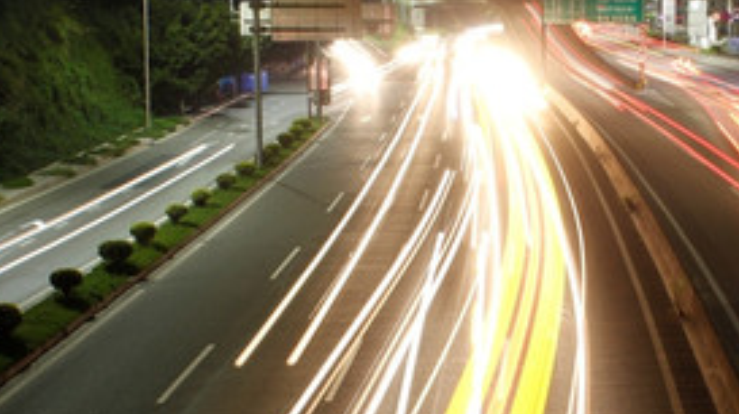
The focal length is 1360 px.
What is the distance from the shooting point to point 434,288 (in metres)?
39.5

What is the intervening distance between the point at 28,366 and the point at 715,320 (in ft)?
55.2

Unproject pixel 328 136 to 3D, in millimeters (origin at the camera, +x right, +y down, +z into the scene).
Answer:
(-2249, -4004, 79457)

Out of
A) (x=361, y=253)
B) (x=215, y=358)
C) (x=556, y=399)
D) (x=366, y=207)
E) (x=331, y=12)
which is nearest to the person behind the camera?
(x=556, y=399)

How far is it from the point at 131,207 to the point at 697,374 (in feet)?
109

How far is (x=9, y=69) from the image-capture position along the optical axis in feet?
241

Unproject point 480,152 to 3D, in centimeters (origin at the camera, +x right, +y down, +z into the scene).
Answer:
(569, -278, 6996)

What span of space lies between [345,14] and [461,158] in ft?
42.4

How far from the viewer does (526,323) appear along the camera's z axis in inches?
1355

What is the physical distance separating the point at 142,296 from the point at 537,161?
30.2m

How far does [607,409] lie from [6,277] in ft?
75.7

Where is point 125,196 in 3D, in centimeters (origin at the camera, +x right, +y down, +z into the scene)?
(-1036, -41, 6059)

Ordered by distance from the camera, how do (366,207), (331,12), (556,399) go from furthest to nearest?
(331,12)
(366,207)
(556,399)

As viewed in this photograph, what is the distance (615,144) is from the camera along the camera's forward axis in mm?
71565

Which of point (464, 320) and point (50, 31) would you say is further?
point (50, 31)

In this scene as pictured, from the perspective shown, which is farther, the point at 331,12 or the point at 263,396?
the point at 331,12

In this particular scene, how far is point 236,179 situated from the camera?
59.8 meters

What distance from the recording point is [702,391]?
28.1 metres

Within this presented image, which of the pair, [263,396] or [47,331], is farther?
[47,331]

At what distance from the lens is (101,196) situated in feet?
199

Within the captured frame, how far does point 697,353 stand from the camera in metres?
31.1

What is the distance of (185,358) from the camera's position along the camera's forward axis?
32.9m

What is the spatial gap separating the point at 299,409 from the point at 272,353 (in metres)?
5.04
